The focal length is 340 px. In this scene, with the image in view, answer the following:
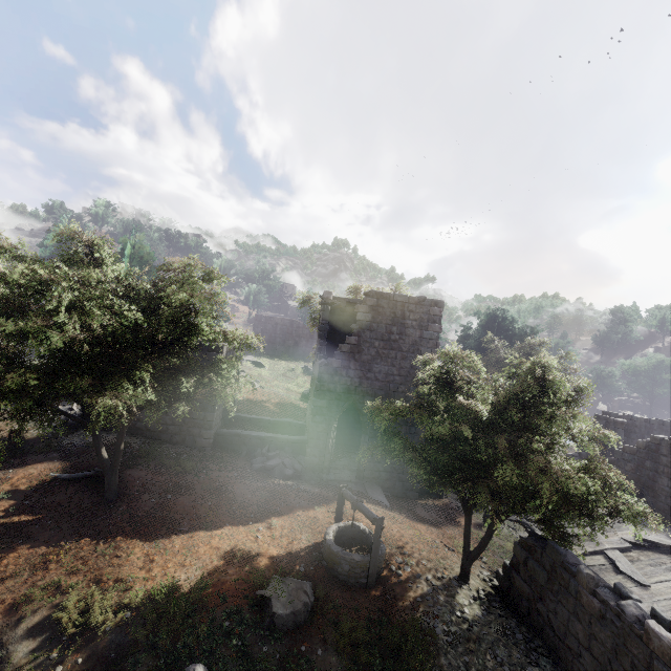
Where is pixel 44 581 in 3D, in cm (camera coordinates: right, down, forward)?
(-706, 597, 814)

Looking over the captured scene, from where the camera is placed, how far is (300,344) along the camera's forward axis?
51.8m

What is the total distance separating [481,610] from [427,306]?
12.1m

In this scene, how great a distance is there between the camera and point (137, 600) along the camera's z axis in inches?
316

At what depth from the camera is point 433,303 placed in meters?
17.3

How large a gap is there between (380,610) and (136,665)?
594cm

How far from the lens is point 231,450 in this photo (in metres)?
17.5

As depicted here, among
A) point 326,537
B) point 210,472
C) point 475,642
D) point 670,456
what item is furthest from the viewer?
point 670,456

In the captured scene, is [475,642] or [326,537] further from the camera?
[326,537]

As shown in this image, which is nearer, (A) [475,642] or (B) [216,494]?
(A) [475,642]

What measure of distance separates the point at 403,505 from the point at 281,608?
27.8 ft

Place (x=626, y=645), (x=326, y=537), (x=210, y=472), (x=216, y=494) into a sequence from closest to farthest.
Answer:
1. (x=626, y=645)
2. (x=326, y=537)
3. (x=216, y=494)
4. (x=210, y=472)

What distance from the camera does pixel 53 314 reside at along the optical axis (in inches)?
309

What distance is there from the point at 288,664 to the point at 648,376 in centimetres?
8485

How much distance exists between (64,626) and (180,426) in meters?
9.27

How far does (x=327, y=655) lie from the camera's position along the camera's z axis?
7836 millimetres

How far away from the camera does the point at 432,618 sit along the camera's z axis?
30.3ft

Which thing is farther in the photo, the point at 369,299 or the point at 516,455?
the point at 369,299

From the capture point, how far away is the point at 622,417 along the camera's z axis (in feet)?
75.3

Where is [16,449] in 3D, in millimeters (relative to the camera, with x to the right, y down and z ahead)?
(-12489, 4450, 13125)

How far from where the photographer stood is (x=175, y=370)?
1116cm

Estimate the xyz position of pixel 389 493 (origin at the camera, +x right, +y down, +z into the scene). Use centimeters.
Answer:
(273, 798, 1697)

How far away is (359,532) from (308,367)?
34286 millimetres
